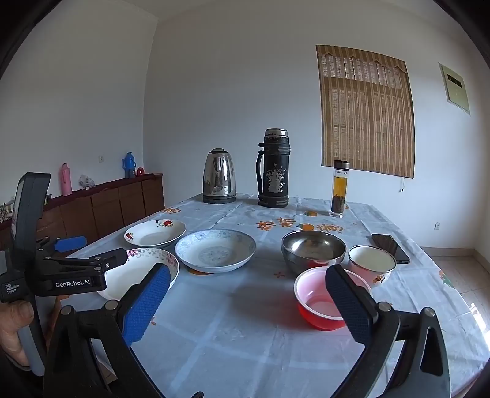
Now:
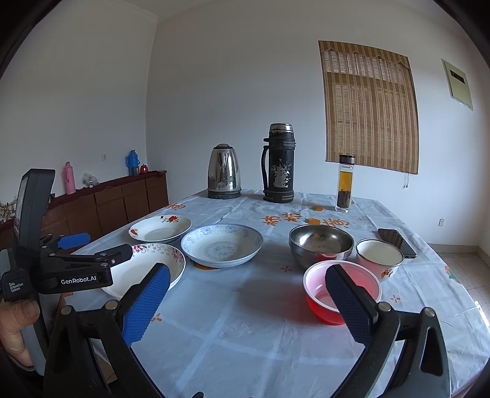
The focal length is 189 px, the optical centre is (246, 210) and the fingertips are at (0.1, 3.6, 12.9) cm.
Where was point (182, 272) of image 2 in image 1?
[176, 277]
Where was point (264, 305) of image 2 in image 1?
[256, 310]
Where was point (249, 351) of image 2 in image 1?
[240, 355]
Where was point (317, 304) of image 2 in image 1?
[307, 310]
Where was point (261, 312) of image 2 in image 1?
[253, 317]
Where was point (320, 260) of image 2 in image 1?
[312, 267]
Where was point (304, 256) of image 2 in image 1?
[296, 262]
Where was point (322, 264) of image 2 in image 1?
[314, 271]
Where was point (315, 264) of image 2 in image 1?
[307, 271]
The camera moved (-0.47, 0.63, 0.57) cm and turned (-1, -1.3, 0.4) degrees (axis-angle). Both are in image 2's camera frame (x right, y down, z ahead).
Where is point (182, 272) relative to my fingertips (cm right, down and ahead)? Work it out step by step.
Same point in image 1: (176, 277)
Lens distortion: small
Corrected for the turn = (176, 277) rotated by (1, 1.3, -0.4) degrees = (182, 273)
Shift in y = 273 - 272 = 1 px, too small to triangulate
Depth ~ 28.2 cm
Right of the camera ~ -10.5 cm
Down from the camera ~ 10.1 cm
From the fingertips = (right, down, depth) - fingertips = (-10.5, 10.1, 28.2) - (0.1, 3.6, 12.9) = (-10.6, 6.5, 15.3) cm
Between the fingers? no
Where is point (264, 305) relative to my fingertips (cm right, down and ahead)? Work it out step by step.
Same point in image 1: (256, 310)
Lens distortion: too large to triangulate
Depth ~ 25.6 cm
Right of the camera ~ 2.7 cm
Down from the camera ~ 14.2 cm
From the fingertips = (right, down, depth) - fingertips = (2.7, 14.2, 25.6) - (0.1, 3.6, 12.9) = (2.6, 10.6, 12.7) cm
Between the fingers? no
